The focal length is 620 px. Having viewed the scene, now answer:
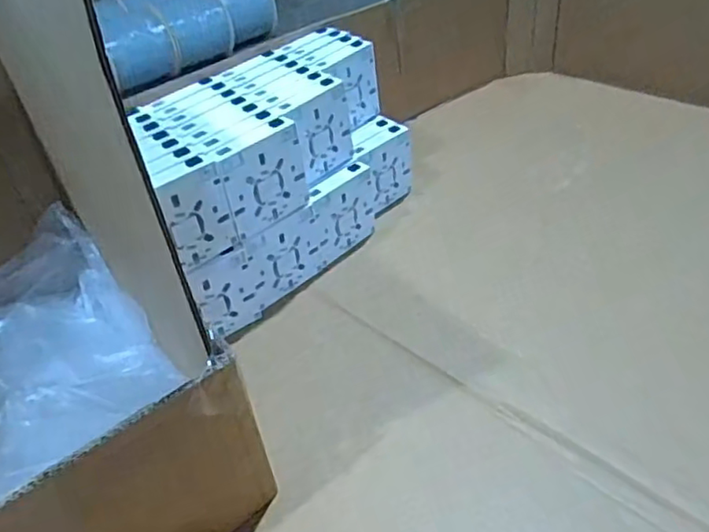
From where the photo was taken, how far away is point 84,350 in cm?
53.1

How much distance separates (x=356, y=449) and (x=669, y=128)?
63.2cm

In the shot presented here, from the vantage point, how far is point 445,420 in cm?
49.8

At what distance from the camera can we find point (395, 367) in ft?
1.805

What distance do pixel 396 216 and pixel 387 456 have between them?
320 millimetres

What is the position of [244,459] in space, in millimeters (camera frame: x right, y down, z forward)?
(-73, 130, 417)

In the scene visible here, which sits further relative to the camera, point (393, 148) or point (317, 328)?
point (393, 148)

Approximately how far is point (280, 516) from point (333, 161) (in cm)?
35.5

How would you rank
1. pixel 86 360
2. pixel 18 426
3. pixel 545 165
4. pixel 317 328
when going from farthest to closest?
pixel 545 165 → pixel 317 328 → pixel 86 360 → pixel 18 426

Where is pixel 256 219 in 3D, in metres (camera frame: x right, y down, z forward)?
(-0.090, -0.042, 0.571)

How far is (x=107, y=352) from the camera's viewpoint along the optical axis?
53.1 centimetres

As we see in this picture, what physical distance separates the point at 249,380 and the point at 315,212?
181 mm

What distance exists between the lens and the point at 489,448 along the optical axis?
47.5 centimetres

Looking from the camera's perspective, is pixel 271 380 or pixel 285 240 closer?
pixel 271 380

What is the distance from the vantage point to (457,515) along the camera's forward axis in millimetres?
435

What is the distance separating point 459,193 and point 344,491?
0.417 meters

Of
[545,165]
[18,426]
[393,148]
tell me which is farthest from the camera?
[545,165]

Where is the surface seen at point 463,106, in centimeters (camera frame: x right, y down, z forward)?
(16.4, -23.9, 91.7)

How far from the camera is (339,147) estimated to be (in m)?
0.648

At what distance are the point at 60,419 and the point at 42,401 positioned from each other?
20 mm

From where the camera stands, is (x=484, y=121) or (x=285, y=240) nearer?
(x=285, y=240)

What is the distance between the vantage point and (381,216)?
72.6 cm

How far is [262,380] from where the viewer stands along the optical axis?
0.547 metres
